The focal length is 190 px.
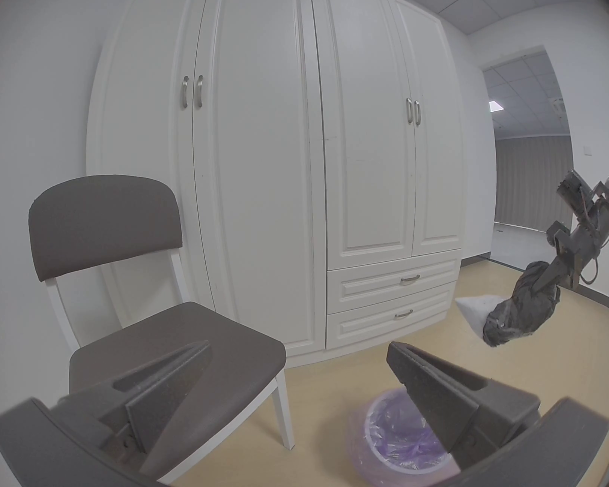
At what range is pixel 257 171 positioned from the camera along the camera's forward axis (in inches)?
21.61

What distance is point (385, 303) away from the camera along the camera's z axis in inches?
31.07

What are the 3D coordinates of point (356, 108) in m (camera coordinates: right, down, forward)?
(0.180, -0.466, 0.581)

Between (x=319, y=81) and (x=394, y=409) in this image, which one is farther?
(x=319, y=81)

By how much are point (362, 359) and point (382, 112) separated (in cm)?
102.3

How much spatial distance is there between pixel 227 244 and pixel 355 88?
0.687 metres

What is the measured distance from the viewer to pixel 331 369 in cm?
73.8

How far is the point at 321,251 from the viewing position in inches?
25.88

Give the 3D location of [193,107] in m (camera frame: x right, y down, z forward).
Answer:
(-0.325, -0.406, 0.454)

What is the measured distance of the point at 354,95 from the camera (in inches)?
22.38

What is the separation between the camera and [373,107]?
595mm

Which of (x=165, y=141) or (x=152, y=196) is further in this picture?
(x=165, y=141)

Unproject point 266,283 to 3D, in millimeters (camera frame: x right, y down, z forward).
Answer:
(-127, 132, 630)

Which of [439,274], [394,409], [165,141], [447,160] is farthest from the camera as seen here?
[439,274]

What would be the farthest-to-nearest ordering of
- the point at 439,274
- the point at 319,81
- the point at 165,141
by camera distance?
1. the point at 439,274
2. the point at 319,81
3. the point at 165,141

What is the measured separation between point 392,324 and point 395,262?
1.046 feet

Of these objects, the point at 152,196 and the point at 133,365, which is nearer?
the point at 133,365

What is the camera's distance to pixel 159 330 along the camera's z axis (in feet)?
1.141

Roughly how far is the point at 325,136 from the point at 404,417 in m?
0.834

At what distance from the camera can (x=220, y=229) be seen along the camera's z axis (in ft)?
1.821

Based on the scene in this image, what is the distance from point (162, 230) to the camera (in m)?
0.438

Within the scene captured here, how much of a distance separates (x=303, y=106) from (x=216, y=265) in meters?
0.570

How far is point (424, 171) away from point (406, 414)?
848 millimetres
